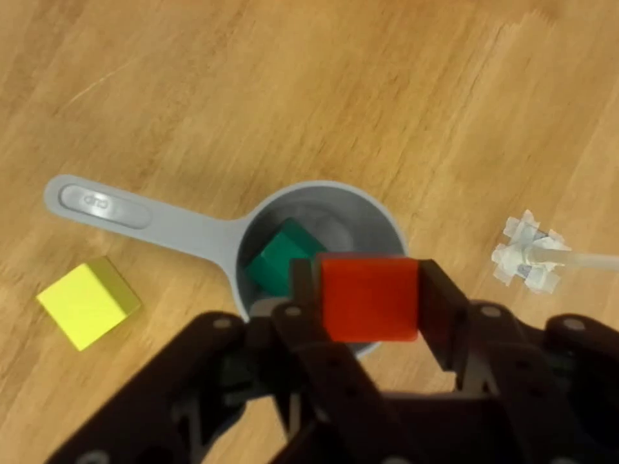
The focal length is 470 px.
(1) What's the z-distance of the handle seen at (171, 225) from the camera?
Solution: About 8.1 inches.
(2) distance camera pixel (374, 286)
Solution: About 6.2 inches.
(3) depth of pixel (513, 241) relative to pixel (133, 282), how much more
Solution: About 2.1 inches.
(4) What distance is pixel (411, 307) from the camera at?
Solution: About 6.4 inches.
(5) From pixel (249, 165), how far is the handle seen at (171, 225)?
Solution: About 3.2 inches.
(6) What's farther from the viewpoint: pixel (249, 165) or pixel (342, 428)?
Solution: Pixel (249, 165).
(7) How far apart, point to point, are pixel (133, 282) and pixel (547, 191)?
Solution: About 10.4 inches.
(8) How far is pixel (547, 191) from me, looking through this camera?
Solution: About 12.4 inches.
